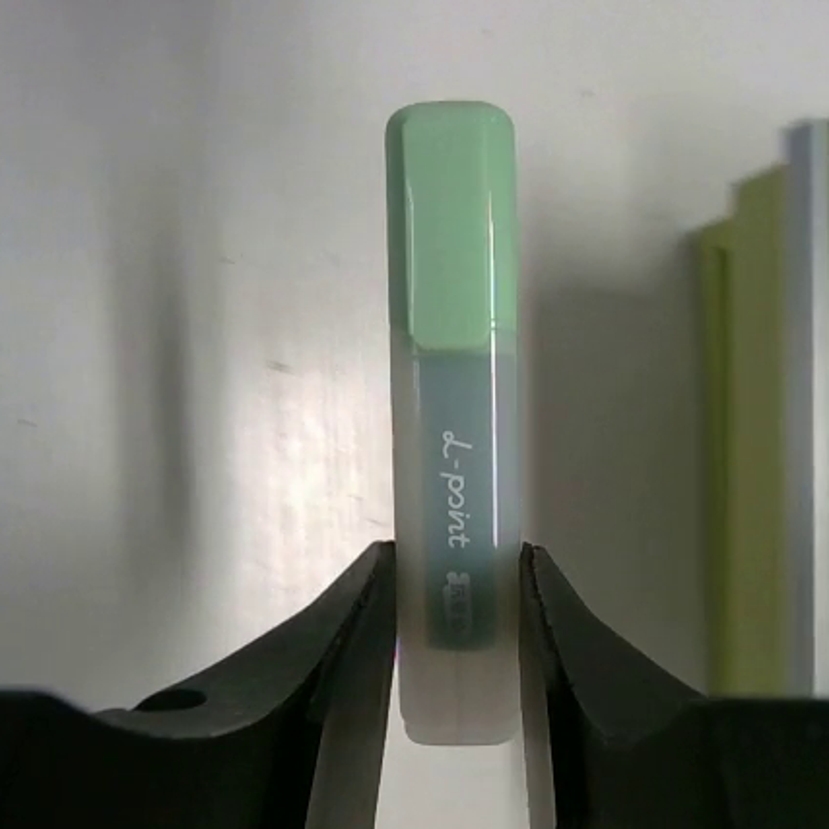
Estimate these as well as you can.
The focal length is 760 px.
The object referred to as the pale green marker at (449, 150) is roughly 12.3 cm long.
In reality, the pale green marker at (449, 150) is 2.4 cm wide.
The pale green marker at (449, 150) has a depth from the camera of 13.6 cm.
